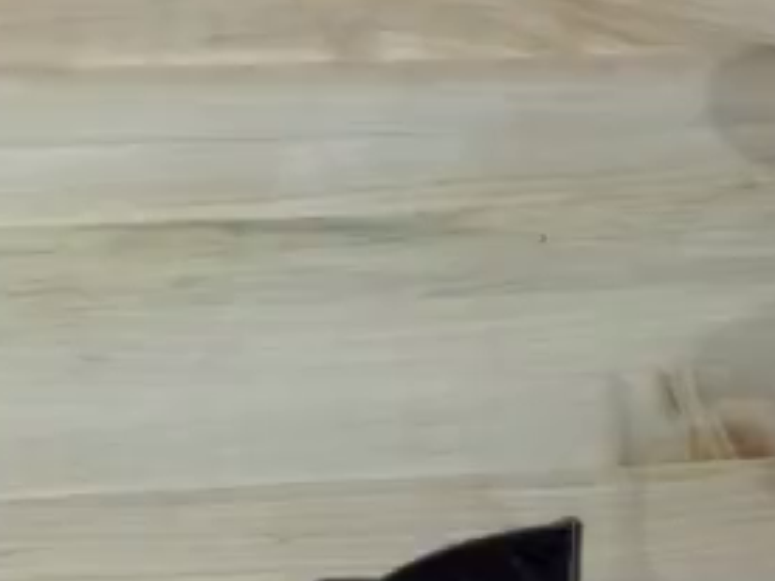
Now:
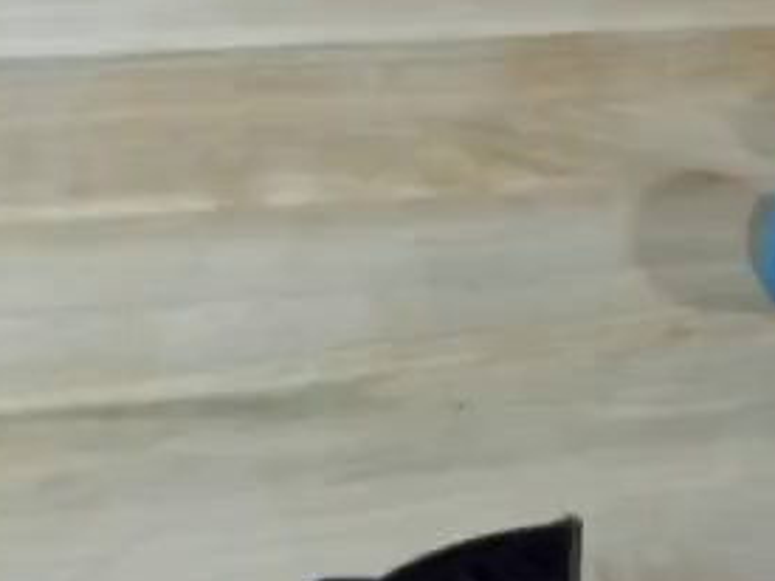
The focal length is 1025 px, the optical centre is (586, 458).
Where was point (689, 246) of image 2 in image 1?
[762, 110]
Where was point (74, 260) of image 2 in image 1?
[208, 99]
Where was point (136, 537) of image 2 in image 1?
[252, 333]
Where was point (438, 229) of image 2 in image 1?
[531, 86]
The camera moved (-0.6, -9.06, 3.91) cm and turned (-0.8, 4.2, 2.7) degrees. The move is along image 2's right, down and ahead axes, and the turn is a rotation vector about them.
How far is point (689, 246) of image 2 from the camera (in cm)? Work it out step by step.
Same point in image 1: (762, 110)
Lens distortion: small
With the camera's turn undone = (762, 110) rotated by (0.8, -4.2, -2.7) degrees = (669, 91)
Parallax in y = 91 − 246 = -155 px
Pixels from centre = 91 − 458 = -367 px
Depth = (focal length × move down − pixels from centre × move ahead) / parallax = (1025 × (-9.06) − (-367) × 3.91) / (-155) = (-9286.5 − (-1434.97)) / (-155) = -7851.53 / (-155) = 50.7 cm
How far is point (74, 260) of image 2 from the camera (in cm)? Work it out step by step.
Same point in image 1: (208, 99)
Lens distortion: small
With the camera's turn undone = (208, 99) rotated by (0.8, -4.2, -2.7) degrees = (100, 92)
Parallax in y = 92 − 260 = -168 px
Pixels from centre = 92 − 458 = -366 px
Depth = (focal length × move down − pixels from centre × move ahead) / parallax = (1025 × (-9.06) − (-366) × 3.91) / (-168) = (-9286.5 − (-1431.06)) / (-168) = -7855.44 / (-168) = 46.8 cm
